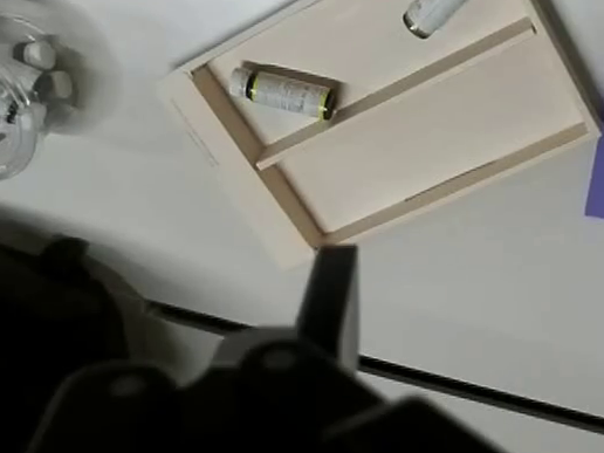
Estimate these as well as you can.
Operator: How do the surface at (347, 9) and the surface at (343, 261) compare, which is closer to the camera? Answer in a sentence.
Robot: Of the surface at (347, 9) and the surface at (343, 261), nearest the camera position is the surface at (343, 261).
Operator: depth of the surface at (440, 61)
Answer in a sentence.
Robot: In this image, the depth of the surface at (440, 61) is roughly 605 millimeters.
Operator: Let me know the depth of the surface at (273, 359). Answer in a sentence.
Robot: From the viewpoint of this photo, the surface at (273, 359) is 117 millimeters away.
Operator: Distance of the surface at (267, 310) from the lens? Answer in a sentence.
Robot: The photo places the surface at (267, 310) at a depth of 783 millimeters.
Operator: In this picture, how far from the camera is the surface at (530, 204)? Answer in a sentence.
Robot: From the lens, the surface at (530, 204) is about 647 millimeters away.
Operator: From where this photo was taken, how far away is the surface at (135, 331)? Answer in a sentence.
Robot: By my estimate, the surface at (135, 331) is 845 millimeters from the camera.
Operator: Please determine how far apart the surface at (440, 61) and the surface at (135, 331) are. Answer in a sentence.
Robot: The distance separating the surface at (440, 61) and the surface at (135, 331) is roughly 410 millimeters.
